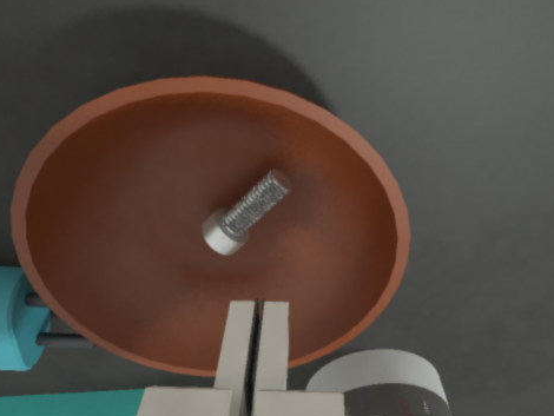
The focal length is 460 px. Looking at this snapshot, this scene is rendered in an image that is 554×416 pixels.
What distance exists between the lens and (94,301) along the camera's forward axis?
133 millimetres

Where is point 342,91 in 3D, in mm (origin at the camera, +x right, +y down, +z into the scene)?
(17, -31, 120)

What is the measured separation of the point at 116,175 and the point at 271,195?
4.2 centimetres

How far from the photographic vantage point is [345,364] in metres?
0.182

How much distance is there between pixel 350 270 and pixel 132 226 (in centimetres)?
6.5

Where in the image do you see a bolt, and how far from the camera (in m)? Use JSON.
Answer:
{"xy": [244, 213], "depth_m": 0.127}

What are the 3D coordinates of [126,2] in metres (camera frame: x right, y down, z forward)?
(-0.034, -0.047, 0.107)

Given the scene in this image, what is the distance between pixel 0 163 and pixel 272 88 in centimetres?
8.8

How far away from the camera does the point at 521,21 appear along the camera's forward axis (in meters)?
0.109

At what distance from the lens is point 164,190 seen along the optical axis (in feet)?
0.437

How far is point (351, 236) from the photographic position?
0.431 ft

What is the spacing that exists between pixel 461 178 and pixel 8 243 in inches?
5.55

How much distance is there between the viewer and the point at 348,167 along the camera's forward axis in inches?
4.58

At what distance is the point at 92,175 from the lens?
0.393 feet

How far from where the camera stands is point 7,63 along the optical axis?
0.116 meters

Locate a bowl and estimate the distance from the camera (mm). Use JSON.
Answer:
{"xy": [155, 196], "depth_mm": 134}
